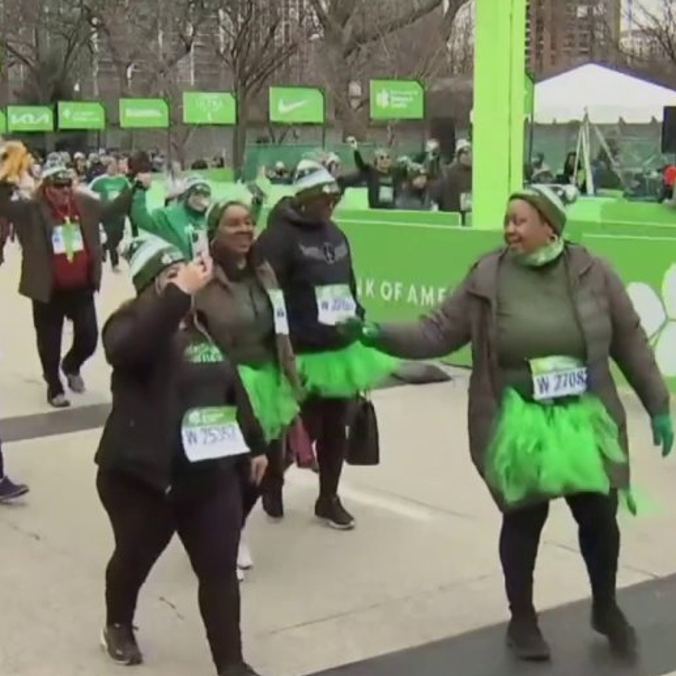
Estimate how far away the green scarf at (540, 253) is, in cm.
457.8
